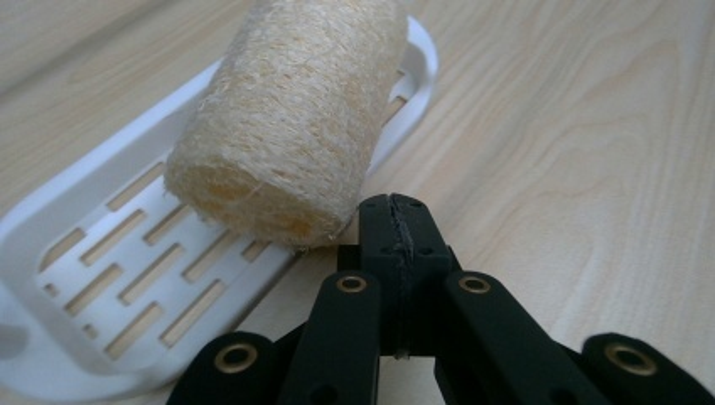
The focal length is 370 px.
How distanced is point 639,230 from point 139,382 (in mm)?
163

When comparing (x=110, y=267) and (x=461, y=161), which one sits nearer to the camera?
(x=110, y=267)

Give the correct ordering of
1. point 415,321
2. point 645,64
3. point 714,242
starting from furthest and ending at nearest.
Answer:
point 645,64, point 714,242, point 415,321

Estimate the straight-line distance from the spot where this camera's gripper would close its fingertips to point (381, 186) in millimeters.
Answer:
21

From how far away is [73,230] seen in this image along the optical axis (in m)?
0.113

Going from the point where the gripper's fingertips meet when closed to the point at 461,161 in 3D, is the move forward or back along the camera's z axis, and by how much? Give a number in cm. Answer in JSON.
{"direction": "forward", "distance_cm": 2.4}

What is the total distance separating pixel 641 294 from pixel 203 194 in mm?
139

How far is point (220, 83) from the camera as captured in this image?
91mm

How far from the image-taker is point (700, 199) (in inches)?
5.40

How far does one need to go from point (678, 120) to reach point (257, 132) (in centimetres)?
17.6

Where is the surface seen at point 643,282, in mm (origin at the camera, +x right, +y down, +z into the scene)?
(96, 27, 121)

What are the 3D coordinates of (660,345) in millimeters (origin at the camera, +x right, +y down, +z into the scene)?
(94, 44, 112)

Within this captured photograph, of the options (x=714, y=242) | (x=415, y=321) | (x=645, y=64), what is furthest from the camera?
(x=645, y=64)

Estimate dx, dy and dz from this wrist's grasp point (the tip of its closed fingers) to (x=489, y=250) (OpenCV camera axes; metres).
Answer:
(0.034, 0.010, 0.009)

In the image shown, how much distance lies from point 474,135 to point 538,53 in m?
0.061

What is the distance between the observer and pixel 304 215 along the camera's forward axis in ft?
0.308

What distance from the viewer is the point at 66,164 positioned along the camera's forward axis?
0.413 feet

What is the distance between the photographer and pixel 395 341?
0.255 feet

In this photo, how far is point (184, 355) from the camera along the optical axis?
9.8 centimetres

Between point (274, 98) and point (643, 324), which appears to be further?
point (643, 324)

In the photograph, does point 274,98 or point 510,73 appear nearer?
point 274,98

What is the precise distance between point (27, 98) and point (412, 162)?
0.146 m

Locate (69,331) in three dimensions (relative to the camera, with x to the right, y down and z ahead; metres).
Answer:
(-0.078, 0.035, 0.099)

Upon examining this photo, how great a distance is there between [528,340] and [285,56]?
0.082m

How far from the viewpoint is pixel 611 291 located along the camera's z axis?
0.390ft

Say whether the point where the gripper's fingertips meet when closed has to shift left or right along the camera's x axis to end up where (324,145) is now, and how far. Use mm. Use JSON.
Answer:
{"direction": "left", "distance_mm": 19}

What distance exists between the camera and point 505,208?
0.129 m
